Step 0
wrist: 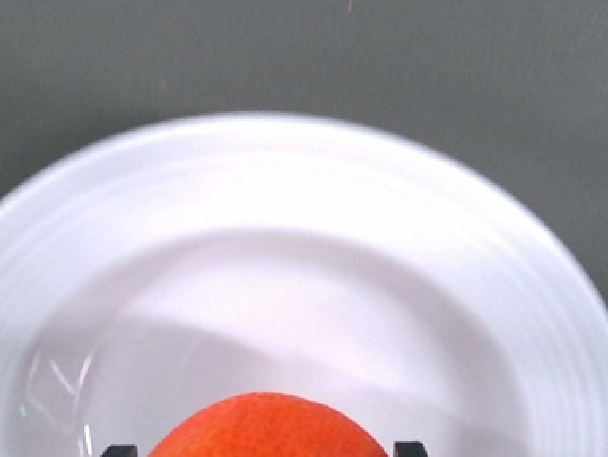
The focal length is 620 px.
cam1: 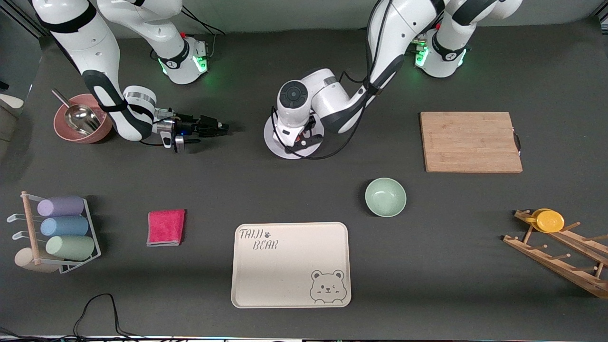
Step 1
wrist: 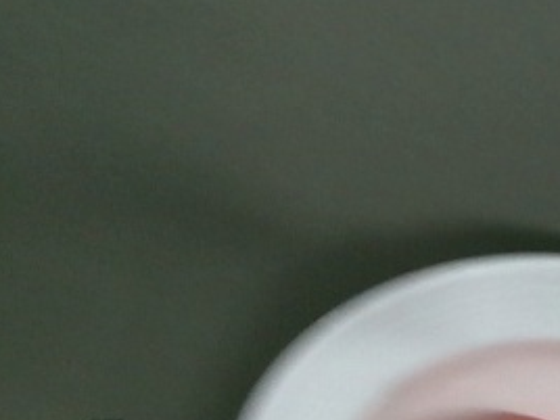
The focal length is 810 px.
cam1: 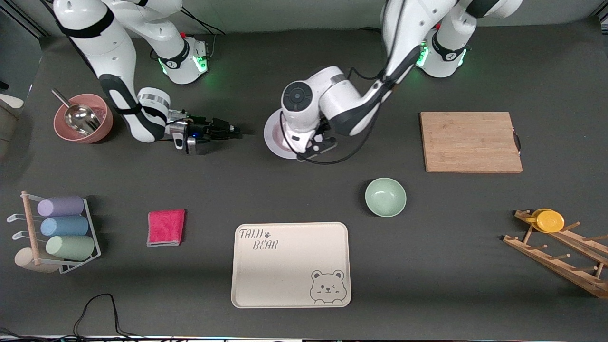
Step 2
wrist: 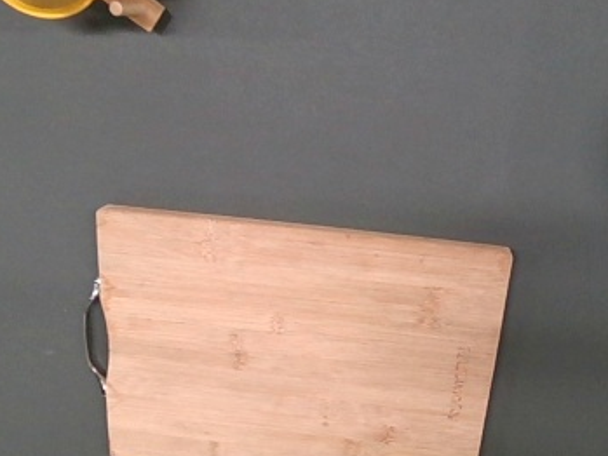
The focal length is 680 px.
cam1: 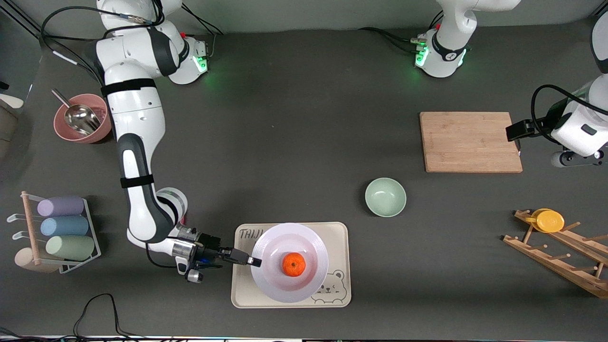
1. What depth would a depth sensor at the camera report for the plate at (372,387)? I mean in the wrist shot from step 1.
Roughly 0.268 m
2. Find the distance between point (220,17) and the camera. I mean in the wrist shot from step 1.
Roughly 0.270 m
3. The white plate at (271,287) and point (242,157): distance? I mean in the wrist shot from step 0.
Roughly 0.047 m
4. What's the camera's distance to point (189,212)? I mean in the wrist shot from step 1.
Roughly 0.297 m
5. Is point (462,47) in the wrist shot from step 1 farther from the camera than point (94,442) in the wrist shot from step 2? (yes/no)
No
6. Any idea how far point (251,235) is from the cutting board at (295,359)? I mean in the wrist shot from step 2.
Roughly 0.112 m
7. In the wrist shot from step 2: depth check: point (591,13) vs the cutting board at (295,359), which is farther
The cutting board at (295,359)
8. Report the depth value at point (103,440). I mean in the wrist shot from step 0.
Roughly 0.198 m
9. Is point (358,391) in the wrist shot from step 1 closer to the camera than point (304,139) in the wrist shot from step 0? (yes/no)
No
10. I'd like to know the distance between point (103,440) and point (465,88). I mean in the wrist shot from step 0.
Roughly 0.159 m
